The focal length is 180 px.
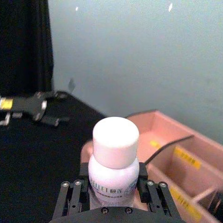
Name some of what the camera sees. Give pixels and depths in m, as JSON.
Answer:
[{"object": "facial cleanser", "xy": [114, 157], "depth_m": 0.119}]

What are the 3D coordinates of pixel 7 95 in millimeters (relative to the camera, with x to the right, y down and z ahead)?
(-527, -83, 900)

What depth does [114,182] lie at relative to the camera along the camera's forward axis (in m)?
0.125

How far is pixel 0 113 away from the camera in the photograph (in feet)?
1.219

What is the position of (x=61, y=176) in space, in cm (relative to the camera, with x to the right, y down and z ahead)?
(-11.0, 14.4, 39.7)

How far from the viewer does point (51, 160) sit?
44.2 cm

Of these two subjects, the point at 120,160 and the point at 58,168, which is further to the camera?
the point at 58,168

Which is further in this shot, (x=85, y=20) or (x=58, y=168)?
(x=85, y=20)

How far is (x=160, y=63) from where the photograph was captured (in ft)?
1.558

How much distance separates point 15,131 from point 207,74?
53.7 cm

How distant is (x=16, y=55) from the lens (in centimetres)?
87.3

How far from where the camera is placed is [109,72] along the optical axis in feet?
2.123

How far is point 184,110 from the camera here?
0.450 meters

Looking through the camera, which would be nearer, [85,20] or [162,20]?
[162,20]

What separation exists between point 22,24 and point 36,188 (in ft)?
2.621

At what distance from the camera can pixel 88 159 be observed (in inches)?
14.36

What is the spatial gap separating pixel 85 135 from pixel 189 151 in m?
0.310

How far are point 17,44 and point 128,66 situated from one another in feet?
2.015
